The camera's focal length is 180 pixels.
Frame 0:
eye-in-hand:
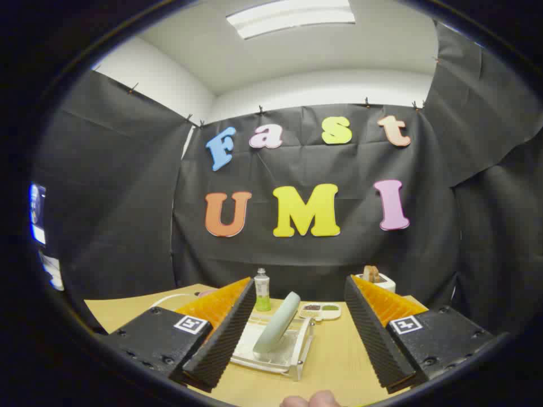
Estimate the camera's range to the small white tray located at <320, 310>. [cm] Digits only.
56.0
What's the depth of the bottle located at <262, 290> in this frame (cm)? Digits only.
62.3
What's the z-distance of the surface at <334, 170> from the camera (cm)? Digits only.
92.7
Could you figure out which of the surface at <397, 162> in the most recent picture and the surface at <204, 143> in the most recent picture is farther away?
surface at <204, 143> in the most recent picture
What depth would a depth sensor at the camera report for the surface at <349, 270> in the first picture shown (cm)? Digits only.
76.8
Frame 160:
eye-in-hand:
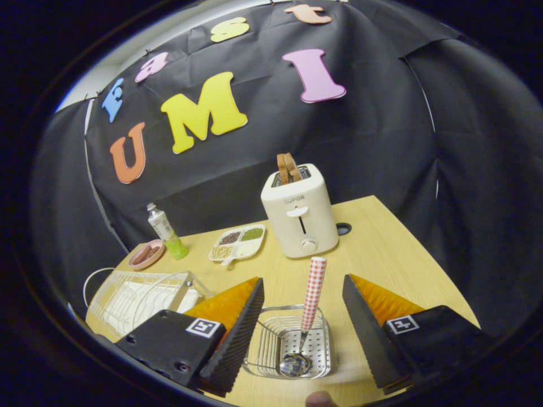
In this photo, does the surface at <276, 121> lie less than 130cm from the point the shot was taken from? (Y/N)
Y
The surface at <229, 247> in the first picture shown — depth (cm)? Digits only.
97.6
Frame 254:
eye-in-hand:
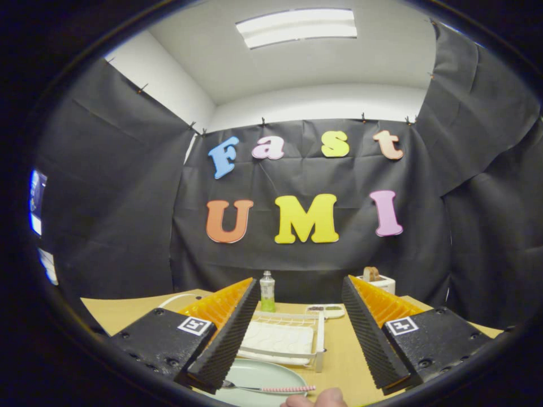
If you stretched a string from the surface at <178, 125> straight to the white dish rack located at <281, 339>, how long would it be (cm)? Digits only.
162.9
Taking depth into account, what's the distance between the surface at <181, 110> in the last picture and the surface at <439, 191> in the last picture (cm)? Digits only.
236.4
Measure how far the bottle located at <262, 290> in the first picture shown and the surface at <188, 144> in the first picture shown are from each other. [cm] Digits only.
127.3
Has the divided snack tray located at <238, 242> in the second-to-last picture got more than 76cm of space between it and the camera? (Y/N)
N
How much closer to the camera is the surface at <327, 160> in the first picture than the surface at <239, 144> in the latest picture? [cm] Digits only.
31.5
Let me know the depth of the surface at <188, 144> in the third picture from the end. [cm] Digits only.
126.0
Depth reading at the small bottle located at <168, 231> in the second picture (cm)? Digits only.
49.5
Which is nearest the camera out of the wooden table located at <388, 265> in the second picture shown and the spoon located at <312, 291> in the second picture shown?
spoon
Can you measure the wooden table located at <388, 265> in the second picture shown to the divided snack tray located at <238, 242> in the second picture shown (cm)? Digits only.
37.1
